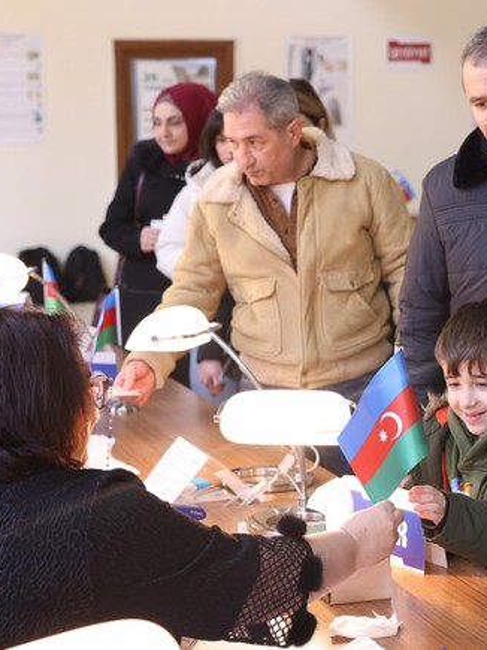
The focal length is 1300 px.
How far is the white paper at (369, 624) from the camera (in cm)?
212.3
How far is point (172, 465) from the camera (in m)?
2.797
